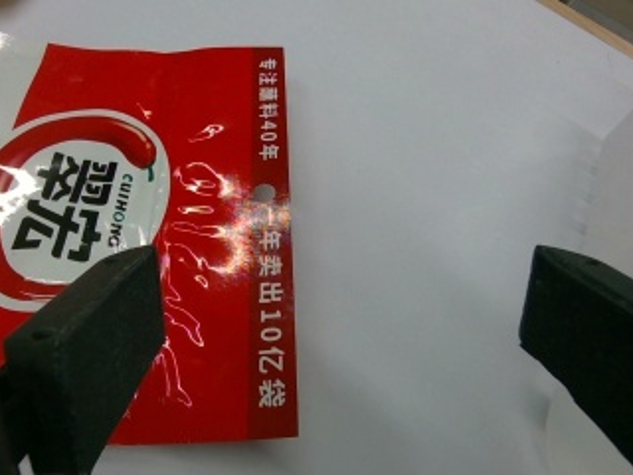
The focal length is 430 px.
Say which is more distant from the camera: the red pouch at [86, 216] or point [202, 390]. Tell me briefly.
The red pouch at [86, 216] is farther.
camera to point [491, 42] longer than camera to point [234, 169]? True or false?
True.
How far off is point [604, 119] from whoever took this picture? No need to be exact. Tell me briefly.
It's 11in away.
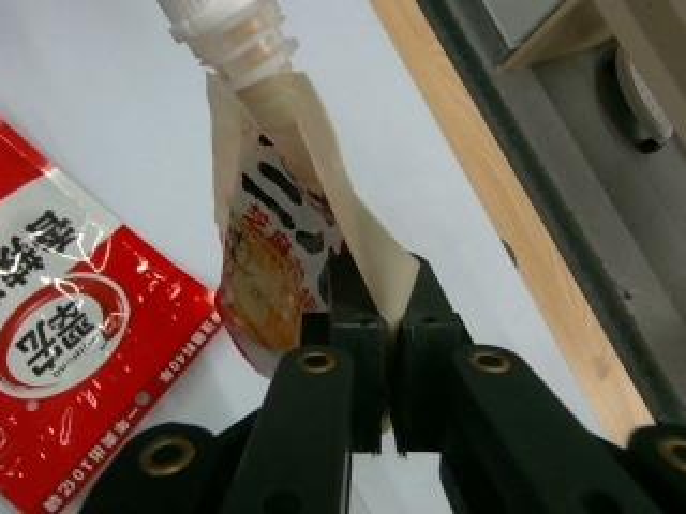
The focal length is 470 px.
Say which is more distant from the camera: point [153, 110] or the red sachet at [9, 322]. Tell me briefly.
Point [153, 110] is farther.
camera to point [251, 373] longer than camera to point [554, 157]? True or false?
False.
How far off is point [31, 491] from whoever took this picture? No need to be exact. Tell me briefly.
It's 10in away.
